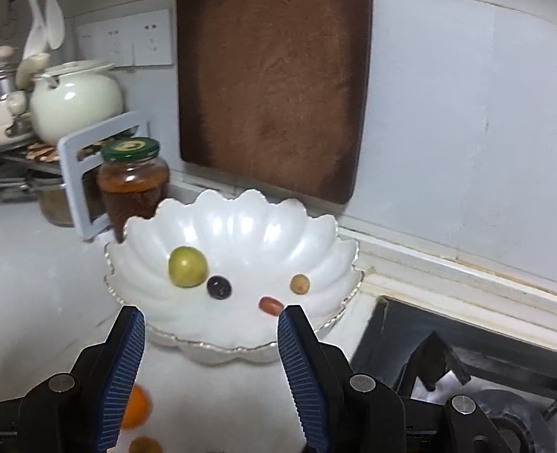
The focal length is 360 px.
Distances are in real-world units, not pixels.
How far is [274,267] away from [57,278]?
294 mm

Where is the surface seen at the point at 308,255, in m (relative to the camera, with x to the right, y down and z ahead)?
(0.040, 0.038, 0.468)

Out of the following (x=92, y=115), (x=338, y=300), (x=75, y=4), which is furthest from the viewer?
(x=75, y=4)

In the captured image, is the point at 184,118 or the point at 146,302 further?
the point at 184,118

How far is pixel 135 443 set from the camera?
0.746ft

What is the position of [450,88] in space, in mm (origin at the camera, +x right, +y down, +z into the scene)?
(200, -149, 351)

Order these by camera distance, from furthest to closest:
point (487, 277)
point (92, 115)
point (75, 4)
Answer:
point (75, 4) > point (92, 115) > point (487, 277)

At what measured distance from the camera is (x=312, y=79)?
39.0cm

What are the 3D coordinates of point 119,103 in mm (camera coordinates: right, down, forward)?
(-251, -201, 516)

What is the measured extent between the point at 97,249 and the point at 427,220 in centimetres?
46.3

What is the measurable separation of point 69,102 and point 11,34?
13.60 inches

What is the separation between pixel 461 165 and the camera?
1.260ft

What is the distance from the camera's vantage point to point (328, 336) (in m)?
0.380

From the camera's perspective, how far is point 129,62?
52.1cm

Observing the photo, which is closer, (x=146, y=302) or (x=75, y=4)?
(x=146, y=302)

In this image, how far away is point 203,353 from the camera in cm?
29.0

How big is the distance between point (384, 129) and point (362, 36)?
115 mm

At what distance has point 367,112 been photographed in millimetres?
410

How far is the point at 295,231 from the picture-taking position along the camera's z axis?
1.606 feet

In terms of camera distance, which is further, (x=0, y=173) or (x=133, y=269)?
(x=0, y=173)

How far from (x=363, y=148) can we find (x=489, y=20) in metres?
0.227

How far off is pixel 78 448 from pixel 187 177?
56.1cm

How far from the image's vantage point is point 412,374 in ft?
0.923
